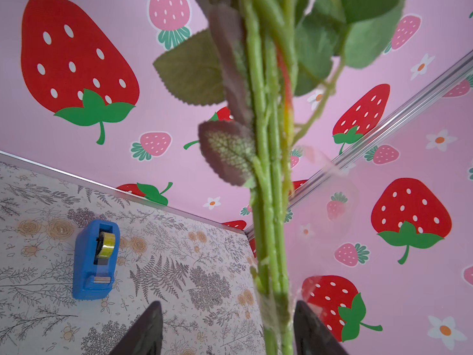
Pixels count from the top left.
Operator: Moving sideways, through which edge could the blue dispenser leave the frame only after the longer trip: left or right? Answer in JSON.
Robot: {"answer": "right"}
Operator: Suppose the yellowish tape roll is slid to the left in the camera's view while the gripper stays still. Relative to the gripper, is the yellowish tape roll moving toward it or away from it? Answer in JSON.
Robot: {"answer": "away from it"}
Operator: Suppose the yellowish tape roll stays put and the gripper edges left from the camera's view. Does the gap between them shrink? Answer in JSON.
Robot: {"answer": "yes"}
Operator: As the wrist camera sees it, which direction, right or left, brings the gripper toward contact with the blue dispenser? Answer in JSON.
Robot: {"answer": "left"}
